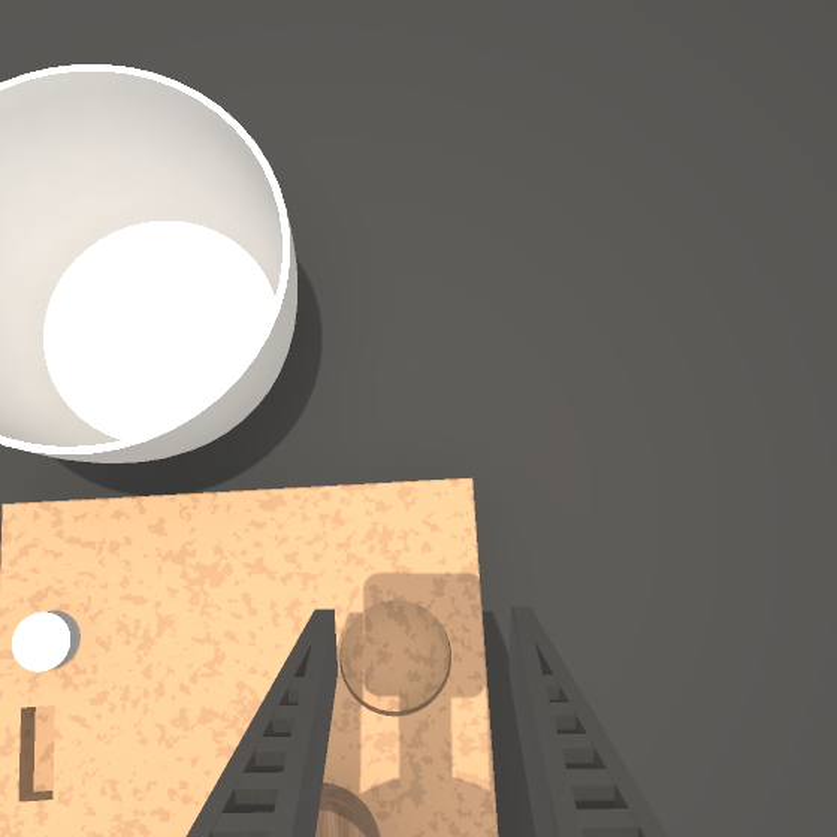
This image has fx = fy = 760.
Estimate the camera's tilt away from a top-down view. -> 10 deg
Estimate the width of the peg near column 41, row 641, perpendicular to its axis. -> 0.6 inches
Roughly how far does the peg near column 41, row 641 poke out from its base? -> 0.3 inches
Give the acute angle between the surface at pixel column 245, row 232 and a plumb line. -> 16 deg
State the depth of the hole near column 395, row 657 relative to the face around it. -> 0.3 inches
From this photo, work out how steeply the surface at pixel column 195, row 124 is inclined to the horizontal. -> 87 deg
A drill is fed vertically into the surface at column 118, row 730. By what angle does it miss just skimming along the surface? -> 90 deg
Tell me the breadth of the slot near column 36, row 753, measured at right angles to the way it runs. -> 0.4 inches
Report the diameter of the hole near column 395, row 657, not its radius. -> 1.3 inches
